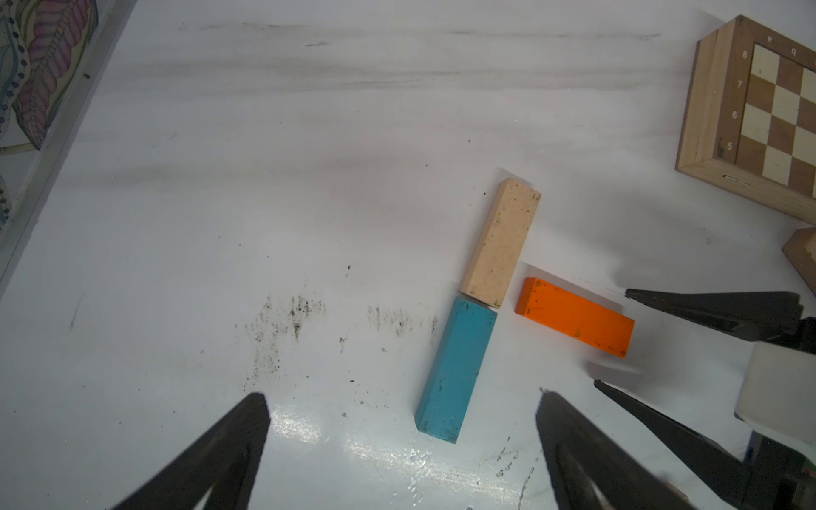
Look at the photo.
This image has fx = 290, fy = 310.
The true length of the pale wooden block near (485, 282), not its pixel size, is 8.9 centimetres.
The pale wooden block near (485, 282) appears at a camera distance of 20.6 centimetres.
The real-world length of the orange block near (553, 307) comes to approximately 9.2 centimetres.
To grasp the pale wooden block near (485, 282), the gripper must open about 3.2 centimetres.
